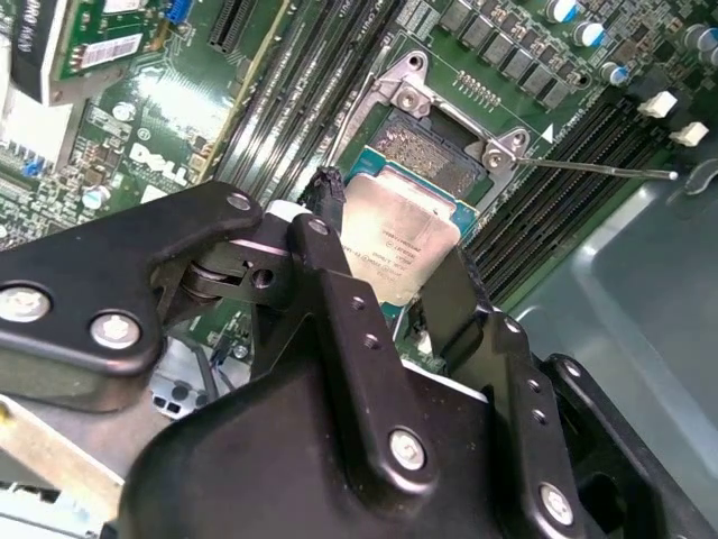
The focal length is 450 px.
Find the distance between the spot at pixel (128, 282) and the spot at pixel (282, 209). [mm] 60 mm
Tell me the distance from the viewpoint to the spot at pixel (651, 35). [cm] 17.2 cm
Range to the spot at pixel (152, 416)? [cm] 6.6 cm
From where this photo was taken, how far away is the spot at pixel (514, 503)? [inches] 2.7 in
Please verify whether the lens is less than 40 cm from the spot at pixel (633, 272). yes
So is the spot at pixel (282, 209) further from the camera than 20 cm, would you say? no
